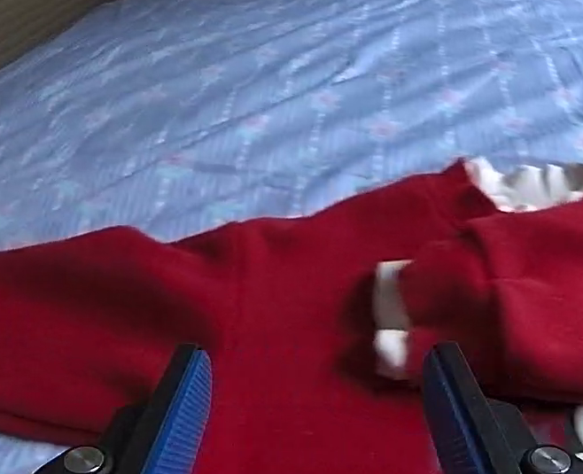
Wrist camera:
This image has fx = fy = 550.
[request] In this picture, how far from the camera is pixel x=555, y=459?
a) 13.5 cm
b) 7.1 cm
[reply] b) 7.1 cm
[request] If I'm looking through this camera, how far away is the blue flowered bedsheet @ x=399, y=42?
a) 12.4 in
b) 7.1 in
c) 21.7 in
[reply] c) 21.7 in
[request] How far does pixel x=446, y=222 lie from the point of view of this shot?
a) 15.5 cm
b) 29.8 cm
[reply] b) 29.8 cm
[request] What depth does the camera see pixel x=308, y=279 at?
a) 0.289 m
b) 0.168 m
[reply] a) 0.289 m
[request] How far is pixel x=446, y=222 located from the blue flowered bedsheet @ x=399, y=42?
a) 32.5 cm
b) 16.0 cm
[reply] a) 32.5 cm
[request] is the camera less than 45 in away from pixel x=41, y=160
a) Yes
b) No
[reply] a) Yes
